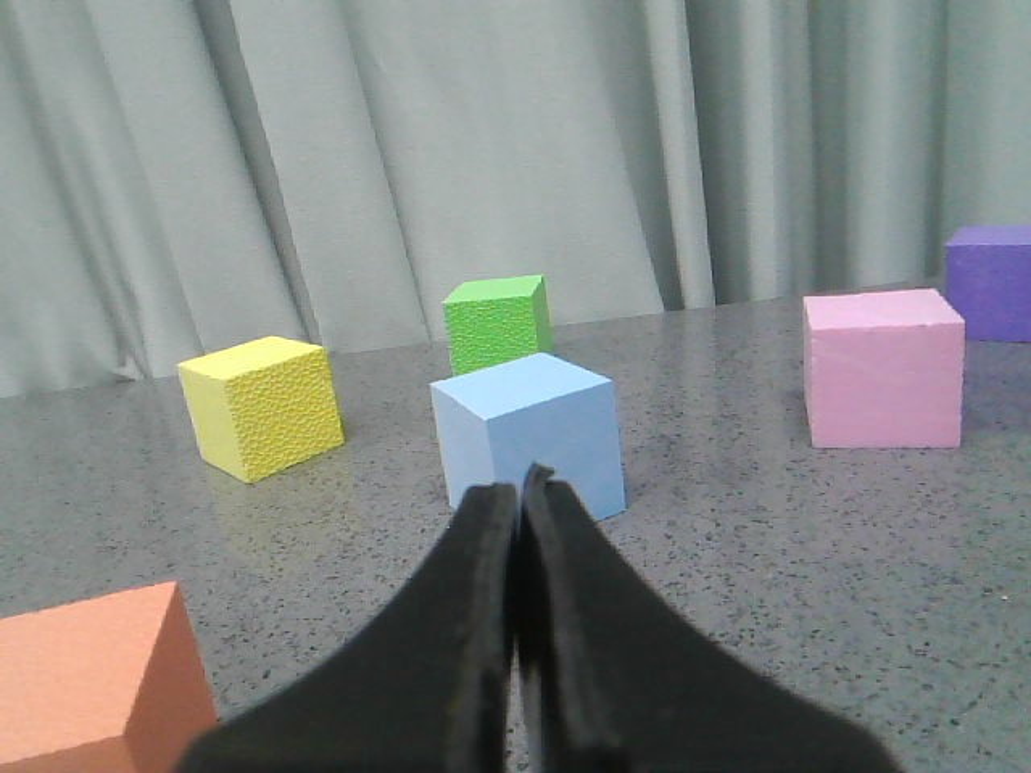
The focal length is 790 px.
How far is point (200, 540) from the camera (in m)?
0.371
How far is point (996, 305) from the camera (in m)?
0.477
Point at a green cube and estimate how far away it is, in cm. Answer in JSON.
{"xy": [495, 318], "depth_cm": 51.1}
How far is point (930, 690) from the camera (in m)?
0.225
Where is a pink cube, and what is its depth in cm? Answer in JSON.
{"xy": [881, 350], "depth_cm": 35.5}
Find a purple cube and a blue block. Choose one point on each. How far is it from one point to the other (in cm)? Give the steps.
Purple cube: pixel (986, 256), depth ≈ 47.3 cm
Blue block: pixel (538, 409), depth ≈ 31.3 cm
Offset in the image plane ≈ 28.1 cm
Depth offset = 47.3 − 31.3 = 16.0 cm
Straight-line distance = √(offset in the image plane² + depth offset²) = √(28.1² + 16.0²) = 32.3 cm
